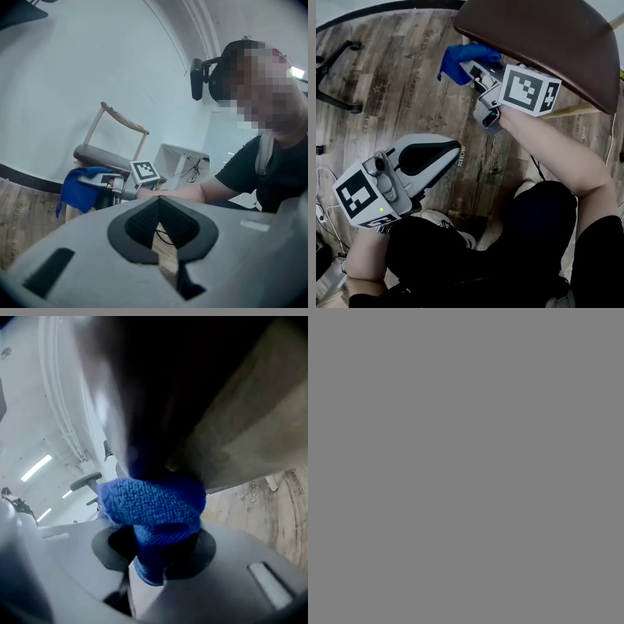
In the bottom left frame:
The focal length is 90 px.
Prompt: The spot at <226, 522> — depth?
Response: 0.34m.

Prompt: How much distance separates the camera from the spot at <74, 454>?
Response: 2.63m.

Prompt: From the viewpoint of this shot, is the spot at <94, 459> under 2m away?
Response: No.

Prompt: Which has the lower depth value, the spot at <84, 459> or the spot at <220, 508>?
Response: The spot at <220, 508>.

